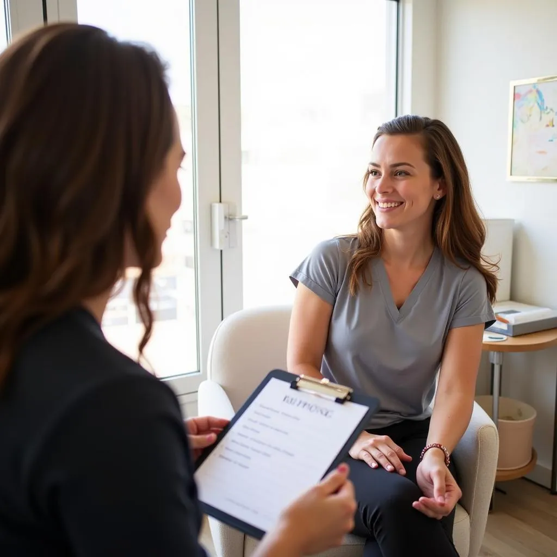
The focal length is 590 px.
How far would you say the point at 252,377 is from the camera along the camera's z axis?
5.98 feet

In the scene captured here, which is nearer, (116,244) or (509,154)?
(116,244)

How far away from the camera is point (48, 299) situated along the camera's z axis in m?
0.62

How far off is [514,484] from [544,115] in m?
1.56

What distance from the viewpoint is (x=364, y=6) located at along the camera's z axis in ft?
9.23

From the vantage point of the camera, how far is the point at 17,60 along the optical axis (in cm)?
64

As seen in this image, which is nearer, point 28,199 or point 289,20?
point 28,199

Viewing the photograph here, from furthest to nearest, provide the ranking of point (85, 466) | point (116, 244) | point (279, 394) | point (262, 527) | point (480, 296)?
point (480, 296), point (279, 394), point (262, 527), point (116, 244), point (85, 466)

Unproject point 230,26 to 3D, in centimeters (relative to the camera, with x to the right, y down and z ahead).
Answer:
(-19, -99, 234)

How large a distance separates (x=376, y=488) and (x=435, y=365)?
1.50 ft

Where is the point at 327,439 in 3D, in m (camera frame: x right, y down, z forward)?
(0.08, 0.25, 0.93)

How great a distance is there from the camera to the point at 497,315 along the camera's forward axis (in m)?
2.31

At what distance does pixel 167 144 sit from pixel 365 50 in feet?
7.95

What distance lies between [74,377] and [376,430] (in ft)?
3.89

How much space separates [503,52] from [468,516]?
1981 mm

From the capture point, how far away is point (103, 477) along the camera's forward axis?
21.3 inches

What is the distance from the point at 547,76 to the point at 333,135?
92cm

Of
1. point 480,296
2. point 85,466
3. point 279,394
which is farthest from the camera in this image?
point 480,296

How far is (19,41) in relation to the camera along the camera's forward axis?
0.66 metres

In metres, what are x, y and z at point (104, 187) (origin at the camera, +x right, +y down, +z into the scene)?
(-0.18, -0.09, 0.62)

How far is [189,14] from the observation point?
229cm

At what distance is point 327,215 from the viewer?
9.18ft
